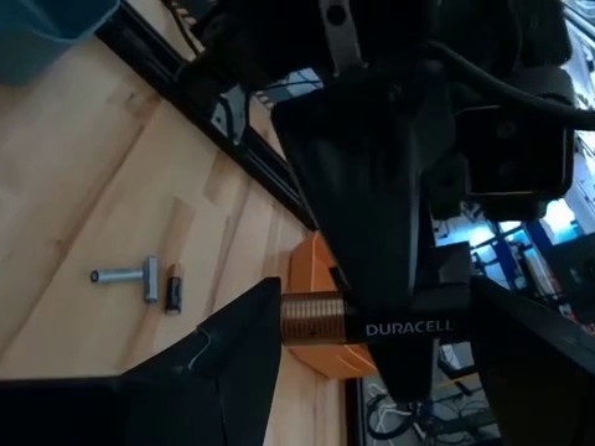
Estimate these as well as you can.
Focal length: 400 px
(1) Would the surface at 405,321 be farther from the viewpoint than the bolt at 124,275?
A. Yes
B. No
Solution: B
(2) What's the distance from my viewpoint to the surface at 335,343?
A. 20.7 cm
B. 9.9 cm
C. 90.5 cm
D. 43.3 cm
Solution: B
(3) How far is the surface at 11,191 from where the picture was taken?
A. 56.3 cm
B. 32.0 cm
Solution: B
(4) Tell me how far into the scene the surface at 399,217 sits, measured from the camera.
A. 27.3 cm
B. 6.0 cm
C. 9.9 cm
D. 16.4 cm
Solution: C
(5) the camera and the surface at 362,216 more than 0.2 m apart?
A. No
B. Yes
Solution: A
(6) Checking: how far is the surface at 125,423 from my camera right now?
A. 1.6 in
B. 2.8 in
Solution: A
